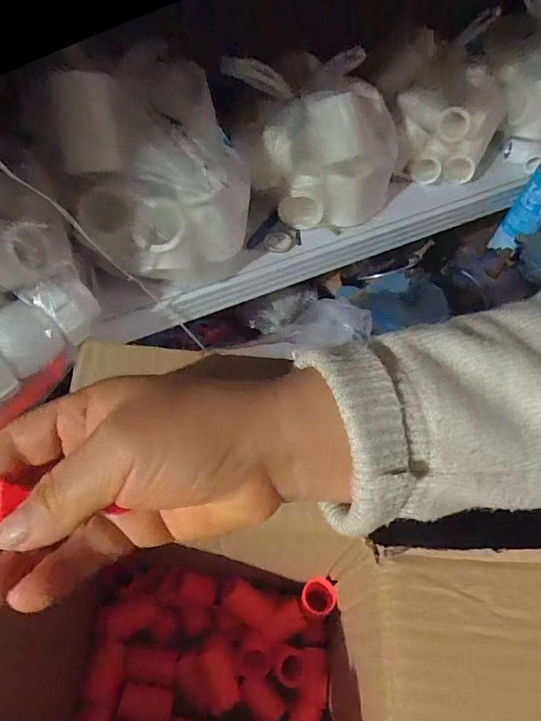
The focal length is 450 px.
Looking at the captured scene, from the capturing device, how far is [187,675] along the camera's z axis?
0.318m

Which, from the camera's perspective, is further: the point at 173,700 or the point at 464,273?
the point at 464,273

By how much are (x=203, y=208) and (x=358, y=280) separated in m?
0.385

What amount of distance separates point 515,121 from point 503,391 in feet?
2.847

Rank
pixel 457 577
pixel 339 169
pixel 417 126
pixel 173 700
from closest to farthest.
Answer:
pixel 457 577 < pixel 173 700 < pixel 339 169 < pixel 417 126

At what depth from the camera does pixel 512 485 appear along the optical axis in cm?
18.8

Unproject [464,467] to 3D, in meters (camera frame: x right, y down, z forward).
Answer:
(0.079, 0.043, 0.182)

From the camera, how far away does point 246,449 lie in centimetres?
16.3

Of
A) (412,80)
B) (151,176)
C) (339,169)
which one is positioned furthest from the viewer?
(412,80)

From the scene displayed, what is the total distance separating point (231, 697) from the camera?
30.3 cm

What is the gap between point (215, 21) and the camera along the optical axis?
60.7 centimetres

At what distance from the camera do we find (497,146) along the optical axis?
0.832 m

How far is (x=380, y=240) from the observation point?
0.718 m

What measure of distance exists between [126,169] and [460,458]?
1.526ft

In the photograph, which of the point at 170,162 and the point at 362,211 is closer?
the point at 170,162

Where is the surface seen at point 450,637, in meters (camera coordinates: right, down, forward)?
(0.078, 0.121, 0.194)

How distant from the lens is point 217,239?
0.547m

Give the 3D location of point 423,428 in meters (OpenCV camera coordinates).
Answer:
(0.062, 0.027, 0.179)

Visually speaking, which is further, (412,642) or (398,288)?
(398,288)

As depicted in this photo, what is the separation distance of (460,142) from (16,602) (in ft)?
2.804

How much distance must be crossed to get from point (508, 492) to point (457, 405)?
0.046 meters

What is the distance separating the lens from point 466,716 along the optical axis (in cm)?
17.8

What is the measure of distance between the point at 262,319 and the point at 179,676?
55.4 cm
